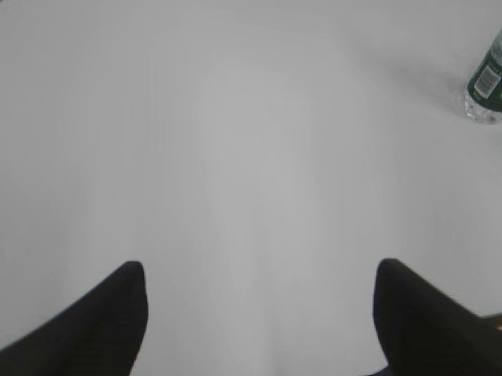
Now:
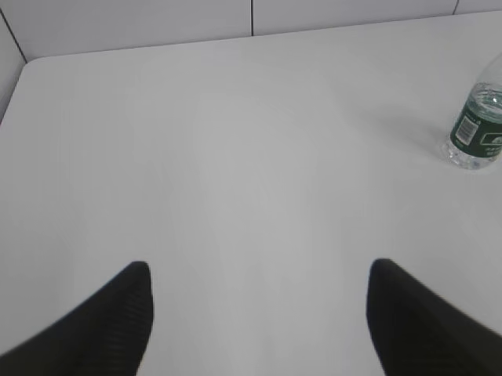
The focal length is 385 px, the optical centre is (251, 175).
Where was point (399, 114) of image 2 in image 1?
[412, 61]
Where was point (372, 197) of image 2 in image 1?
[379, 156]
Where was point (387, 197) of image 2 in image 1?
[395, 155]
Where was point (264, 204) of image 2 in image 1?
[264, 164]
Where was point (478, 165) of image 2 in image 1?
[494, 120]
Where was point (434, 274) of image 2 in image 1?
[443, 240]
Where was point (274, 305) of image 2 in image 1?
[275, 273]
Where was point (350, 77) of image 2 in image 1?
[358, 16]
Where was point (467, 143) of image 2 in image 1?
[486, 96]
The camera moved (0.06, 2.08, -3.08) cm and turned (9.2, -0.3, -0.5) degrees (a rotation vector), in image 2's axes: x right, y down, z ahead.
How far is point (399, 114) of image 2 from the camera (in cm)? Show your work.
In image 1: (412, 61)
Lens distortion: small
Corrected for the turn = (412, 61) rotated by (-9.2, 0.3, 0.5) degrees = (410, 127)
Shift in y = 127 - 114 = 13 px
Pixels from centre = 127 - 175 = -48 px
Depth = (focal length · move down - pixels from centre · move ahead) / shift = (385 · 2.08 - (-48) · (-3.08)) / 13 = (800.8 - 147.84) / 13 = 652.96 / 13 = 50.2 cm
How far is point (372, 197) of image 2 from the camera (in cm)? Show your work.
In image 1: (379, 156)
Lens distortion: small
Corrected for the turn = (379, 156) rotated by (-9.2, 0.3, 0.5) degrees = (382, 219)
Shift in y = 219 - 197 = 22 px
Pixels from centre = 219 - 175 = 44 px
Depth = (focal length · move down - pixels from centre · move ahead) / shift = (385 · 2.08 - 44 · (-3.08)) / 22 = (800.8 - (-135.52)) / 22 = 936.32 / 22 = 42.6 cm
